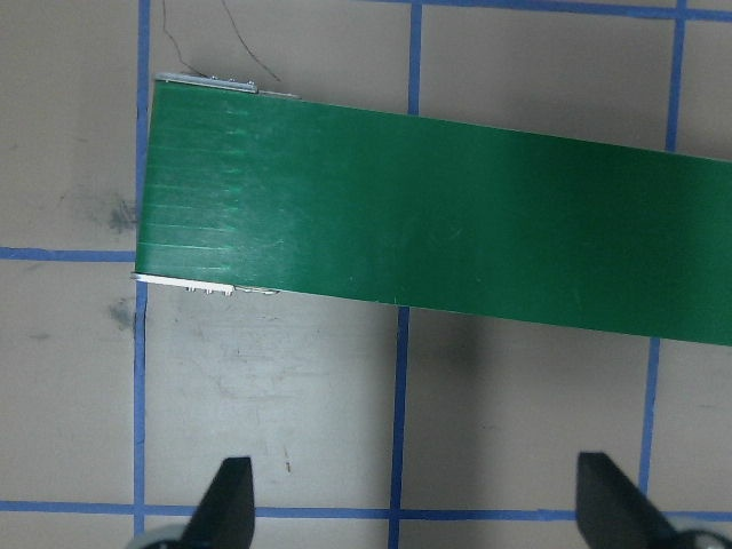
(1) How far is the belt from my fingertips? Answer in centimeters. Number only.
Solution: 28.8
